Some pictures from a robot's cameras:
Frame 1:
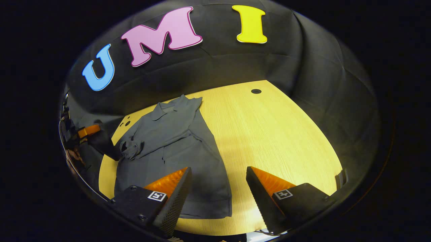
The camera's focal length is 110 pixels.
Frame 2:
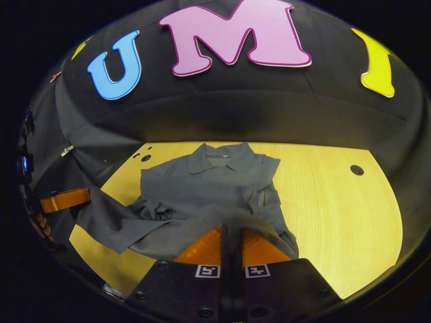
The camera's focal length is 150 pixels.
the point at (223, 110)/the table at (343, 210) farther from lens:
point at (223, 110)
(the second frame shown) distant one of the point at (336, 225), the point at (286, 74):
point at (286, 74)
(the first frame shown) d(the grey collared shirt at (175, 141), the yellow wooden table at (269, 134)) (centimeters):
31.7
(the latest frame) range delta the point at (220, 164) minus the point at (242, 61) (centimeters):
19.5
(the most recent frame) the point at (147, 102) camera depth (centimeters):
45.0
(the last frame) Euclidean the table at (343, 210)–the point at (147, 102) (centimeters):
71.1
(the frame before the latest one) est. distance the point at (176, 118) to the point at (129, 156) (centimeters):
29.6
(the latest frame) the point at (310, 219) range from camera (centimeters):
24.0
